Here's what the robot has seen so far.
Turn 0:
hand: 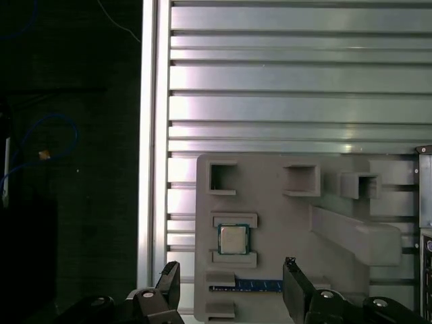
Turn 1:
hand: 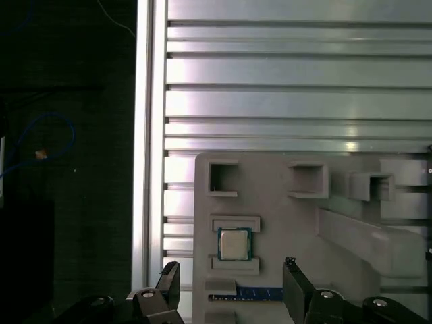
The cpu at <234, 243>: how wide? Around 39mm, I'd say.
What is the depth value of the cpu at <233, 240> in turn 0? That's 320mm.
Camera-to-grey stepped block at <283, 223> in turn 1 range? I'd say 312mm.
